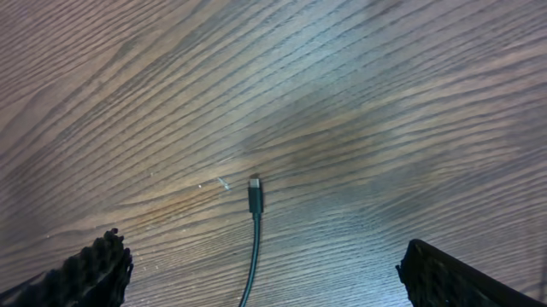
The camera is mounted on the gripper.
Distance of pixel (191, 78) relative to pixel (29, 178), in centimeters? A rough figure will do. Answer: 19 cm.
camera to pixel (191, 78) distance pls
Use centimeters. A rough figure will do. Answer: 22 cm.
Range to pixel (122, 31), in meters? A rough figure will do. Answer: 0.22 m.
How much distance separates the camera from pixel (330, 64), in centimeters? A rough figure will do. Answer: 20 cm.
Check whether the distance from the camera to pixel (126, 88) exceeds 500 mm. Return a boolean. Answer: False
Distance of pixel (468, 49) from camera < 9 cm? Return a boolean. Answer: False
